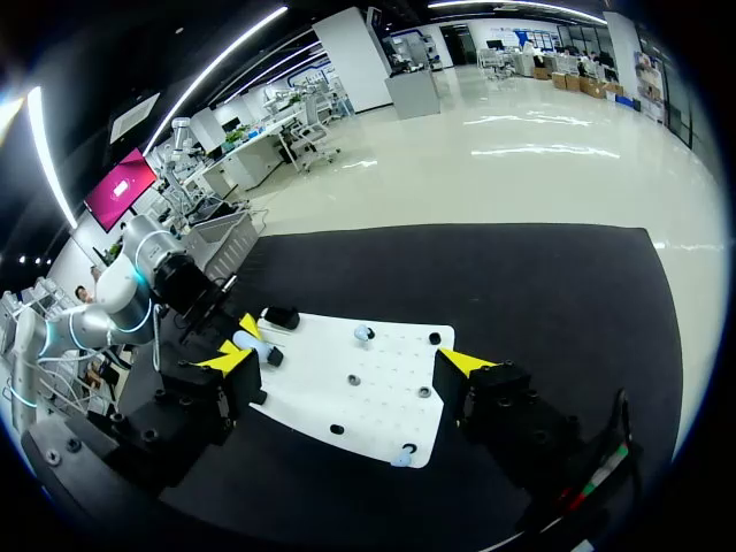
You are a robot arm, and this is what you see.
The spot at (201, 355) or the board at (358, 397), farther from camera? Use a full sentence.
Given the spot at (201, 355) and the board at (358, 397), the farther one from the lens is the spot at (201, 355).

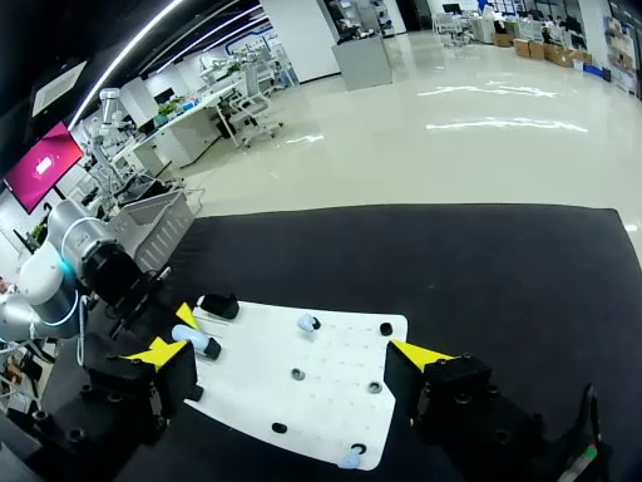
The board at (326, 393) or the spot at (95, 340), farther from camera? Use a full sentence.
Given the board at (326, 393) and the spot at (95, 340), the farther one from the lens is the spot at (95, 340).

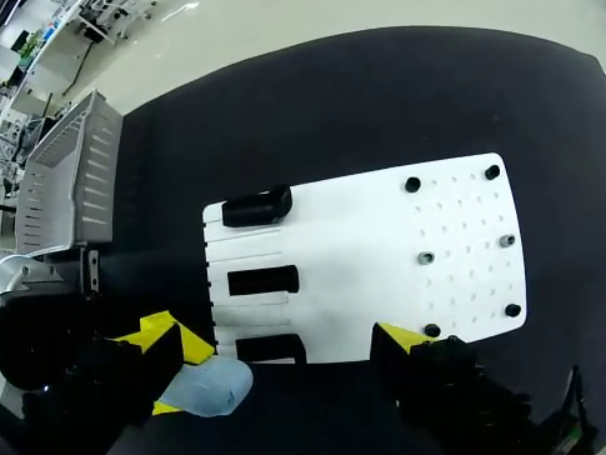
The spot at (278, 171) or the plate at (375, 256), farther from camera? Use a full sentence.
Given the spot at (278, 171) and the plate at (375, 256), the farther one from the lens is the spot at (278, 171).

